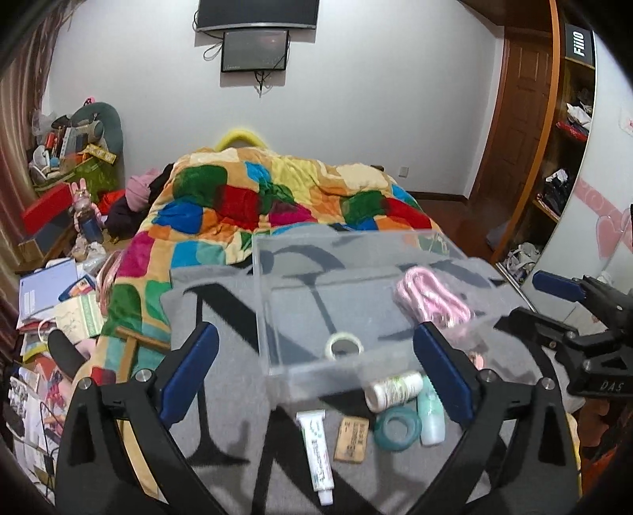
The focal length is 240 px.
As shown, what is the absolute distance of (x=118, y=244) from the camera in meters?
0.71

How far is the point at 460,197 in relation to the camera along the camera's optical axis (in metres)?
2.22

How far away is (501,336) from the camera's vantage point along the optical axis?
24.9 cm

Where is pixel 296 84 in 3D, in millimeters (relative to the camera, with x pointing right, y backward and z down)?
(-127, -1286, -1112)

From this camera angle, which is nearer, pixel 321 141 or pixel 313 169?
pixel 313 169

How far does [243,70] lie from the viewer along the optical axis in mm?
1106

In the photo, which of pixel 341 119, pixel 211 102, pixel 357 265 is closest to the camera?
pixel 357 265

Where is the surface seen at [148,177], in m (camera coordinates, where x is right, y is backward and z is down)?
(-0.638, -0.725, -0.297)

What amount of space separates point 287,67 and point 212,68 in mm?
481

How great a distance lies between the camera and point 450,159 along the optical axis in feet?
6.29

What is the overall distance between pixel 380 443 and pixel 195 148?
1.75 m

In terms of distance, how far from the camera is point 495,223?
1.79 meters

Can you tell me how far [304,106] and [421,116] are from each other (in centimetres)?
95.1

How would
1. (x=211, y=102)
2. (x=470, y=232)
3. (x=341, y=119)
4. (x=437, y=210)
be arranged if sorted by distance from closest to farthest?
(x=211, y=102) → (x=341, y=119) → (x=470, y=232) → (x=437, y=210)

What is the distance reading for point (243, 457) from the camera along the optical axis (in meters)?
0.14

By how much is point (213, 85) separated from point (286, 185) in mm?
1060

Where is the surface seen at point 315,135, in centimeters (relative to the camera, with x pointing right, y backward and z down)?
(-0.9, -156.1, -84.5)

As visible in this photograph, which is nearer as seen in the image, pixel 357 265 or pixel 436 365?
pixel 436 365

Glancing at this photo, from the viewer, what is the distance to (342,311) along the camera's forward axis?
28.0cm

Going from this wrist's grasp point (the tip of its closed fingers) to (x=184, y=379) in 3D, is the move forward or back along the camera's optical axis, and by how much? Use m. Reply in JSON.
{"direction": "back", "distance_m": 0.062}

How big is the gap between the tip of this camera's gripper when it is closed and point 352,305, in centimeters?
16.7

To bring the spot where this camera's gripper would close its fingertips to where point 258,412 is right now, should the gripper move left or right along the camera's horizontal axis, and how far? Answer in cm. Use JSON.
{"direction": "left", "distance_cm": 5.0}

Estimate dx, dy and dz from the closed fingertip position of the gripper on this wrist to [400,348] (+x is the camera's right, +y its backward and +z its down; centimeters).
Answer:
(6.2, -3.2, 3.3)

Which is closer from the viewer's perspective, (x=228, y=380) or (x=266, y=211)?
(x=228, y=380)

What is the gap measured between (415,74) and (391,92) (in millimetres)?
272

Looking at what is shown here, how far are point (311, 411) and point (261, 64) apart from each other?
5.253ft

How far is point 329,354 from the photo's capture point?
0.20 metres
